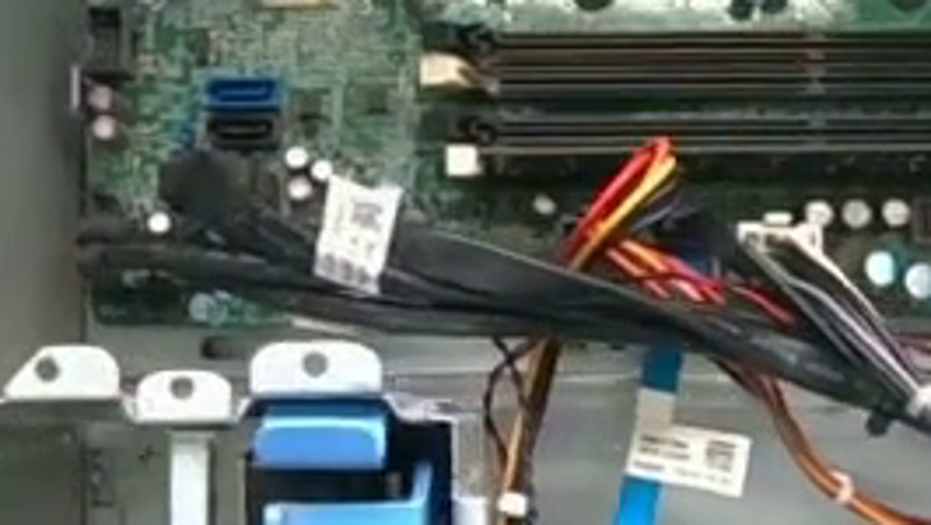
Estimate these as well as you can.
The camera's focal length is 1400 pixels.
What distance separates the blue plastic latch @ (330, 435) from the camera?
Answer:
18.2 cm.
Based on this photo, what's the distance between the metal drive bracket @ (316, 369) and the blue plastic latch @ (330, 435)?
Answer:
1.0 cm.
